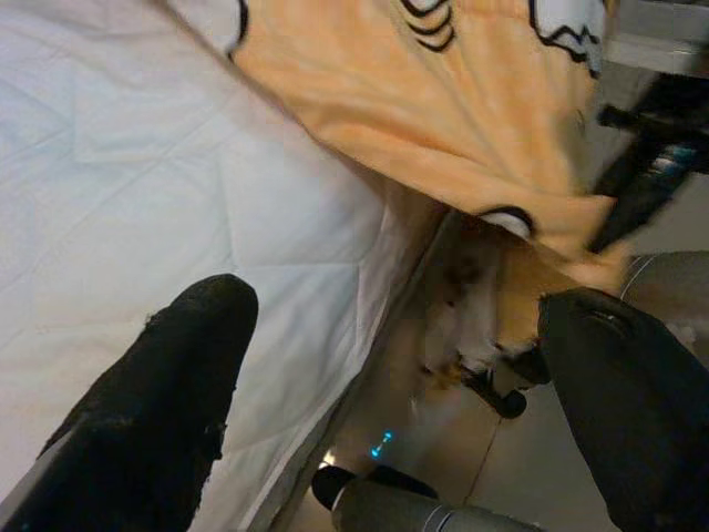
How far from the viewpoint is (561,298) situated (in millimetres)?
95

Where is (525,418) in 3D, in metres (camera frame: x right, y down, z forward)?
(0.321, 0.281, 0.857)

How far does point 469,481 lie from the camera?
0.820 meters

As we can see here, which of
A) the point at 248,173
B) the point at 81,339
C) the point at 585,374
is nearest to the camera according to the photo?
the point at 585,374

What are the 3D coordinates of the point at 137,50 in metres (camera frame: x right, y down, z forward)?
(-0.160, -0.161, 0.329)

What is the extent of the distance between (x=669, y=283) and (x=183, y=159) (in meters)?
0.359

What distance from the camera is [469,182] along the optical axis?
0.261 m

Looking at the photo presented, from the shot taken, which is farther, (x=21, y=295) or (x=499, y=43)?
(x=499, y=43)

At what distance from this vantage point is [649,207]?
0.788ft

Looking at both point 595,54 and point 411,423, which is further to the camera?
point 411,423

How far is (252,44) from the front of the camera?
0.301 metres

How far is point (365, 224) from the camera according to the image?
1.052 feet

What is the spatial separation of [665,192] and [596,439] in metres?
0.214

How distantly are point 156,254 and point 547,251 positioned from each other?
23.4 centimetres

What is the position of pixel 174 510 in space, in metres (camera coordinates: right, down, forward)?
(-0.027, 0.036, 0.067)

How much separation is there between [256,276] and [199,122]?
0.118 metres

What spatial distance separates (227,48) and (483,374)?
0.738m

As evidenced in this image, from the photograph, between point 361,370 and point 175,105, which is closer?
point 175,105

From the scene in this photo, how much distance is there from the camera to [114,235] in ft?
0.910

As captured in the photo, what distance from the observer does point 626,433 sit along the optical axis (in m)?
0.069

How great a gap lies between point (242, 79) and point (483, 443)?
75.9cm

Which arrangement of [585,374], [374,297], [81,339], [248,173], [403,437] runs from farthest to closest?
[403,437]
[374,297]
[248,173]
[81,339]
[585,374]

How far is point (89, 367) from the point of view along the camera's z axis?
0.251 meters
